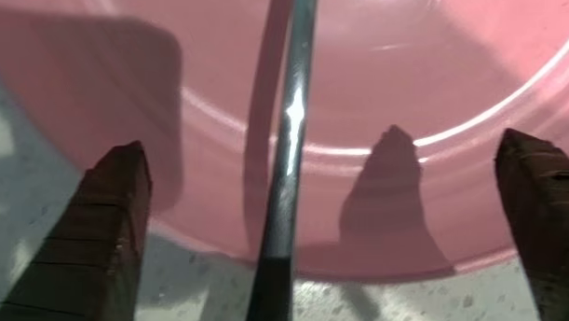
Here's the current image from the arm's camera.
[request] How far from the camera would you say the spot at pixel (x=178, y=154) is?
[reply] Approximately 149 millimeters
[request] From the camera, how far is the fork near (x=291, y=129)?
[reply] Approximately 145 millimeters
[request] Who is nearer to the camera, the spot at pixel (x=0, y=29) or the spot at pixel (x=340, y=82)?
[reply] The spot at pixel (x=0, y=29)
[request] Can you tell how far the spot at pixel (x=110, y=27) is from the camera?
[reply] Approximately 145 millimeters
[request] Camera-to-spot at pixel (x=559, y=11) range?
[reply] Approximately 153 millimeters
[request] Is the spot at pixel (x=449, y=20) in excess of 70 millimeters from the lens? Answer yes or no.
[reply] Yes
